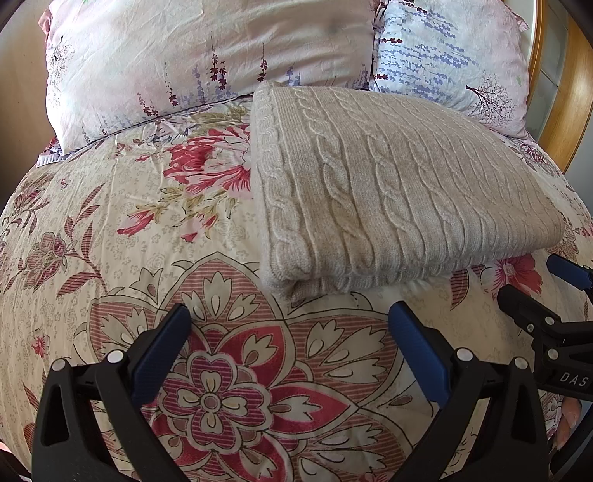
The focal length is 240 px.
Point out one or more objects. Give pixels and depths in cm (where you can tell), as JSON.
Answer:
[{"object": "floral bedspread", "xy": [117, 239], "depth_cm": 13.8}, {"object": "beige cable-knit sweater", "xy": [389, 189]}]

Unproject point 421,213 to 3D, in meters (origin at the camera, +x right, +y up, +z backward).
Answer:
(0.061, 0.013, -0.104)

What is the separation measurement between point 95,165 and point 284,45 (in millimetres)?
268

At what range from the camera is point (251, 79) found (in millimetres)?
244

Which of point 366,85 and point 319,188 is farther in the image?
point 366,85

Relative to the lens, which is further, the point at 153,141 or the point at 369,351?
the point at 153,141

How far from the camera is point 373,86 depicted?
29.1cm

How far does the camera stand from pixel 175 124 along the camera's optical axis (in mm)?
234

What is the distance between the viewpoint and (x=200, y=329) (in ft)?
0.35

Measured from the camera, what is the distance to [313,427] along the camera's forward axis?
0.257ft

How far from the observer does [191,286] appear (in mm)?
119

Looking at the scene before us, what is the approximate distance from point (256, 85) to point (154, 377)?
0.32 metres

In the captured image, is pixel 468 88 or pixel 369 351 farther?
pixel 468 88

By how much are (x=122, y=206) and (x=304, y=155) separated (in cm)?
15.4

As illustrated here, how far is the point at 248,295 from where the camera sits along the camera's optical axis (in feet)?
0.38

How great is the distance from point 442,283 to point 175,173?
21.3 centimetres

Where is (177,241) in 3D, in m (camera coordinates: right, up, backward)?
(-0.074, 0.000, -0.137)

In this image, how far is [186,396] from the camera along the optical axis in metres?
0.09
